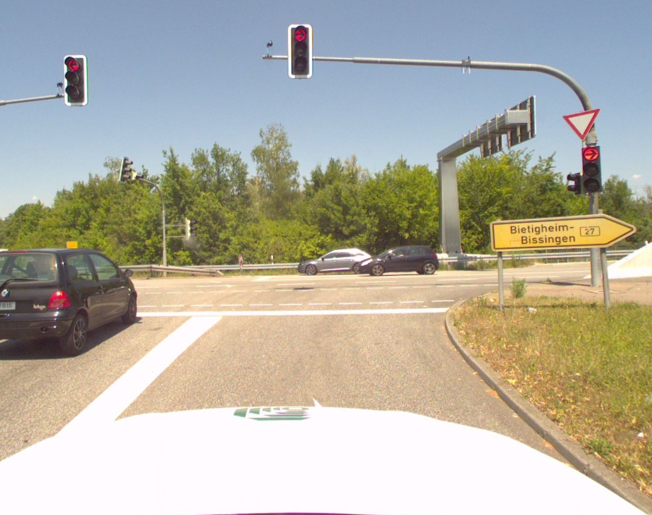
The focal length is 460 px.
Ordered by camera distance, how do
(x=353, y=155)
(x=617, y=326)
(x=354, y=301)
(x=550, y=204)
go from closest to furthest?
1. (x=617, y=326)
2. (x=354, y=301)
3. (x=550, y=204)
4. (x=353, y=155)

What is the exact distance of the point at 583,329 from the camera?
6.36 meters

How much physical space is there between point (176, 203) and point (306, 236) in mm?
11827

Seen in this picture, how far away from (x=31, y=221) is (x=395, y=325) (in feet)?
238

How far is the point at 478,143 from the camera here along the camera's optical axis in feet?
93.7

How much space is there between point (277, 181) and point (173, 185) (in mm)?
10705

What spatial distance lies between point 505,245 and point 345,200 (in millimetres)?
24738

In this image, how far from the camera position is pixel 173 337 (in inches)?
273

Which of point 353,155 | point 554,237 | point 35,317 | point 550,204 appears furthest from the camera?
point 353,155

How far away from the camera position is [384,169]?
35.0 metres

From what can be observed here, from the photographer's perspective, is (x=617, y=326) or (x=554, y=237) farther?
(x=554, y=237)

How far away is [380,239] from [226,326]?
27200mm

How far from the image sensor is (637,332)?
6.01 meters

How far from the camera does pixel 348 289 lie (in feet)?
46.0

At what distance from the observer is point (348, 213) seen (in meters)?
34.3

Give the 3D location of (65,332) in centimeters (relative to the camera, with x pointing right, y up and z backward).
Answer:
(-335, -97, -562)

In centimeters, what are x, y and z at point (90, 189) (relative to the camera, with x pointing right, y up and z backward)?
(-2535, 714, -4655)

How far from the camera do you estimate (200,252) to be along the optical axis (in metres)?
34.8

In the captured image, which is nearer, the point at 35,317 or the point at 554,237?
the point at 35,317

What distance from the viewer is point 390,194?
3319 cm

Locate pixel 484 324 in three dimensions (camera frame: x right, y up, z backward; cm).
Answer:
(230, -97, -734)

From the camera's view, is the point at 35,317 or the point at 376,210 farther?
the point at 376,210

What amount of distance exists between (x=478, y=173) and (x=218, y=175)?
2192 cm
